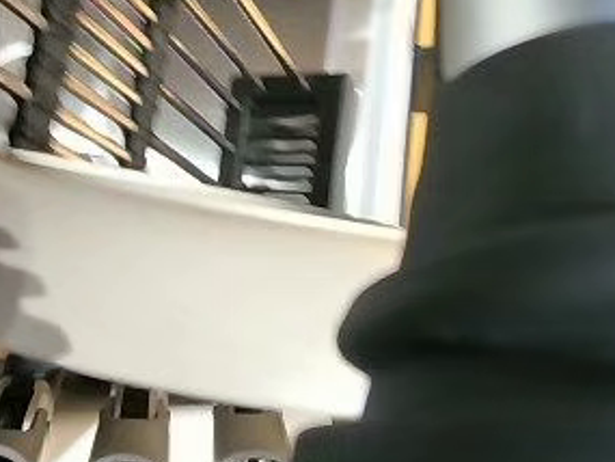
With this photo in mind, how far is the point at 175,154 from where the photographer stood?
38.7cm

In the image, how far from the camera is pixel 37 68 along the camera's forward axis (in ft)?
0.819

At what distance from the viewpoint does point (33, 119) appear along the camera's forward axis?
0.246 metres

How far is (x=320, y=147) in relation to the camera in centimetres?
45.0

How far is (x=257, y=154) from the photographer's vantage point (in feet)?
1.518
